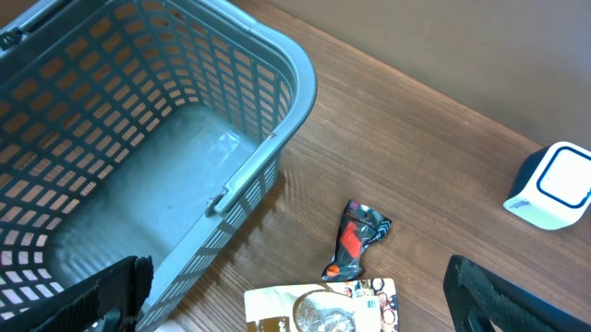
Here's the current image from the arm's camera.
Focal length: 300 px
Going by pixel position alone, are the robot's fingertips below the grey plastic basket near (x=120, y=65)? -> yes
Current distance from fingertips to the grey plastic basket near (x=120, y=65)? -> 44.8 centimeters
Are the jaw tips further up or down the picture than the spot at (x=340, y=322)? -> up
